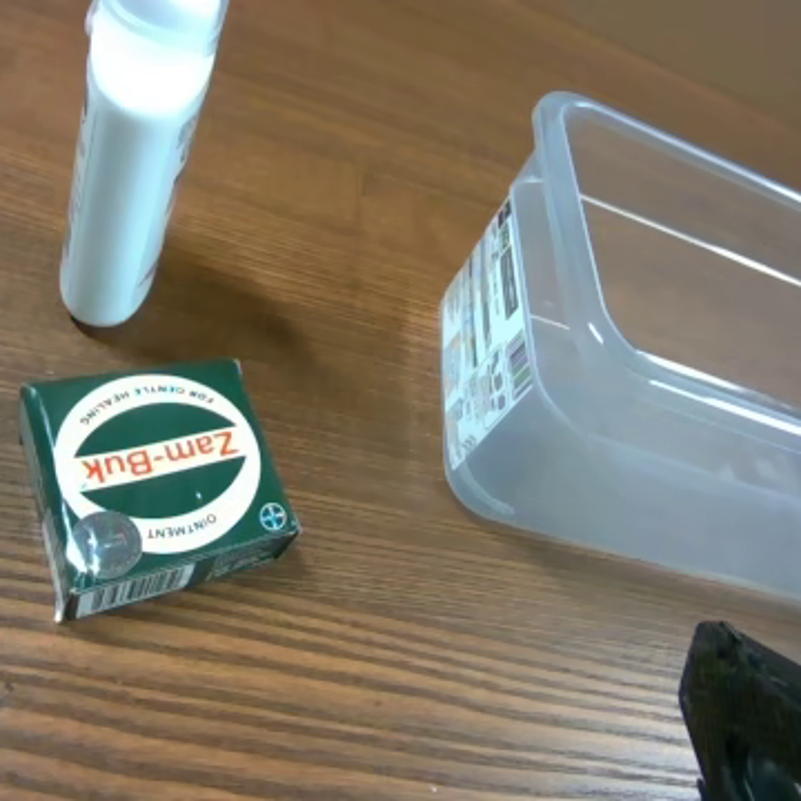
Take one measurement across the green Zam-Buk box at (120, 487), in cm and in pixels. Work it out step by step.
True span: about 6.2 cm
Edges: (36, 504), (270, 459)
Span in the image = sqrt((270 - 36)^2 + (504 - 459)^2) = 238 px
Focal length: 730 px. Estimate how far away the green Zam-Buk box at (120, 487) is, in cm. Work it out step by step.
Depth = focal length * true span / span in the image = 730 * 6.2 / 238 = 19.0 cm
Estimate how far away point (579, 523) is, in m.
0.259
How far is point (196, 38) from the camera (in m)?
0.181
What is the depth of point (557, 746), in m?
0.223
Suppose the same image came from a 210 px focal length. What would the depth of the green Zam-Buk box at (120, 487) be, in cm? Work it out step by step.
Depth = focal length * true span / span in the image = 210 * 6.2 / 238 = 5.5 cm
